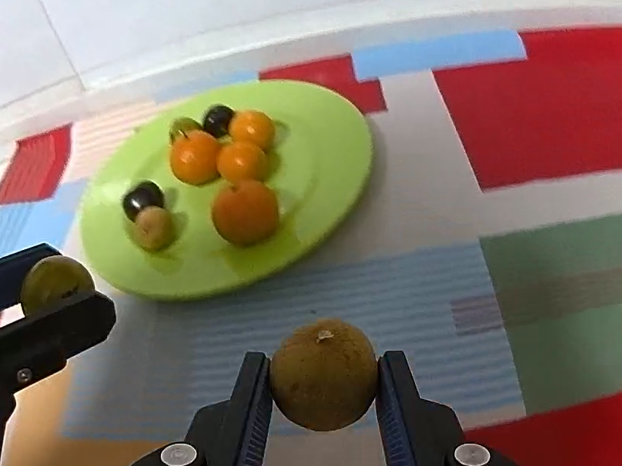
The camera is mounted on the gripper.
Compared with the orange at (245, 207), does the brown round fruit at (322, 374) need the focus ring turned more toward minimum focus? Yes.
Using a heat-style depth colormap where near is light and far is dark, would the orange at (245, 207) or the brown round fruit at (322, 374) be the darker patch? Answer the brown round fruit at (322, 374) or the orange at (245, 207). The orange.
If y counts upward from the bottom of the image, does min(y of the brown round fruit at (322, 374), y of the orange at (245, 207)) equal the y of the brown round fruit at (322, 374)? Yes.
